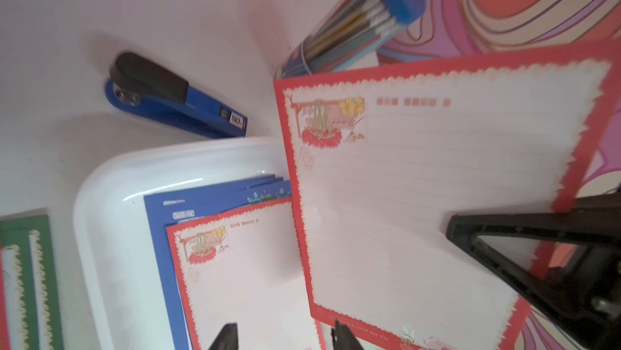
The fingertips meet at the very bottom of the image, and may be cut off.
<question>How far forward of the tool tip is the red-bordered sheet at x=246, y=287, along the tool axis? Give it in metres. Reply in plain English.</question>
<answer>The red-bordered sheet at x=246, y=287 lies ahead of the gripper tips, along the gripper axis, by 0.175 metres.</answer>
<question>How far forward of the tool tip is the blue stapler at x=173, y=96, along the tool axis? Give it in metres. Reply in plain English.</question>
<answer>The blue stapler at x=173, y=96 lies ahead of the gripper tips, along the gripper axis, by 0.209 metres.</answer>
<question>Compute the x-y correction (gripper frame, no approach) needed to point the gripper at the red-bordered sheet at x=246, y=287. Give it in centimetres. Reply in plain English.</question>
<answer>In gripper coordinates, pointing the fingers straight at the red-bordered sheet at x=246, y=287 calls for a shift of 4.8 centimetres to the left and 15.2 centimetres down.</answer>
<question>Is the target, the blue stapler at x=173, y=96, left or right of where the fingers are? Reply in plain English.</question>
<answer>In this image, the blue stapler at x=173, y=96 sits on the gripper's left.</answer>
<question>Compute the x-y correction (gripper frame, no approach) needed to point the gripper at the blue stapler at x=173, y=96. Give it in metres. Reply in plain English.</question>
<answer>The alignment correction needed for the blue stapler at x=173, y=96 in the gripper's own frame is 0.113 metres to the left and 0.062 metres up.</answer>
